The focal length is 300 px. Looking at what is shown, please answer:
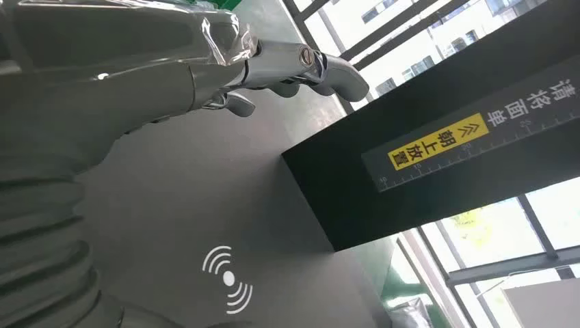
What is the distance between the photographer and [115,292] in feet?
0.57
